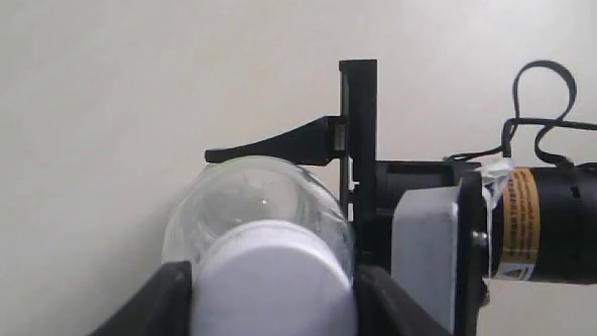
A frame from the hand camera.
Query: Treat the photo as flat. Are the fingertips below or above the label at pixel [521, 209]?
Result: below
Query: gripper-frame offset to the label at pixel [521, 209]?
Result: right by 4.2 in, down by 0.8 in, forward by 3.8 in
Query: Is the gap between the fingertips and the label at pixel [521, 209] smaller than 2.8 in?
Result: no
